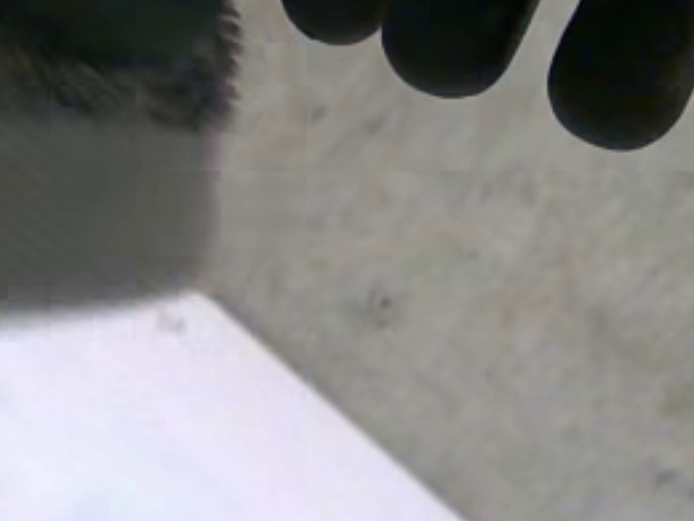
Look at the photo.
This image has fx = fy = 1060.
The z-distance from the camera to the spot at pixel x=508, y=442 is 0.702 m.
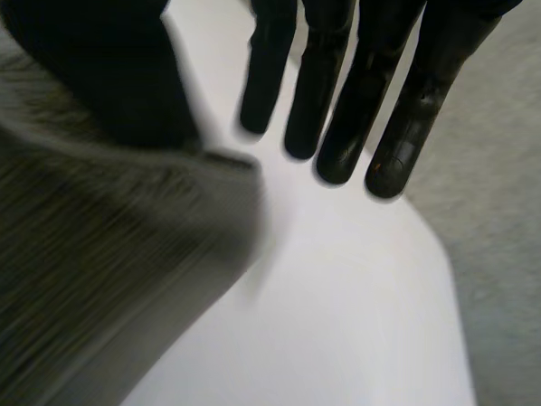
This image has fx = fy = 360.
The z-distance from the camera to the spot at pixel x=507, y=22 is 0.452 m.
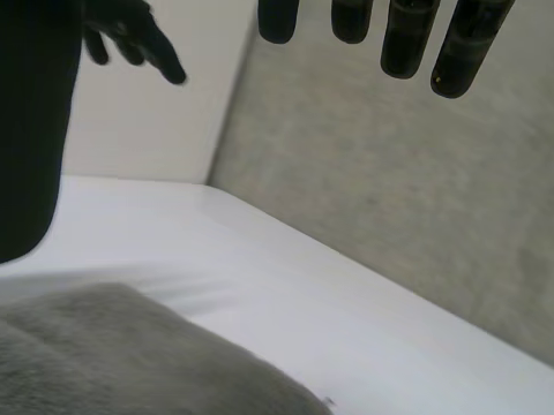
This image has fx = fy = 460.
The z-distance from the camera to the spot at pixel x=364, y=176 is 0.736 m.
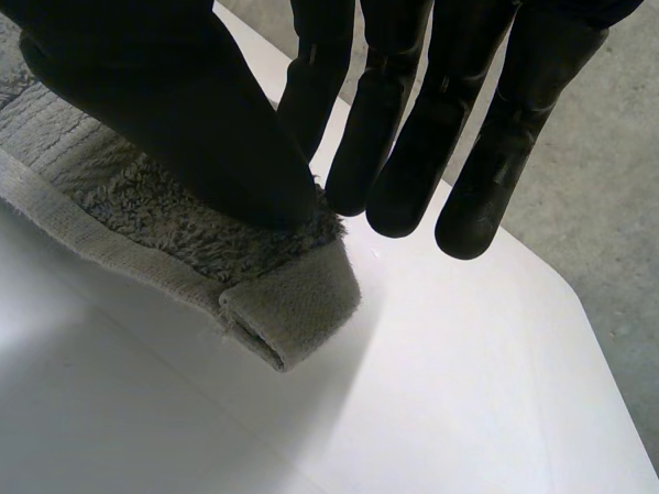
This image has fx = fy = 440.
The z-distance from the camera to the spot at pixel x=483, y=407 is 0.250 m.
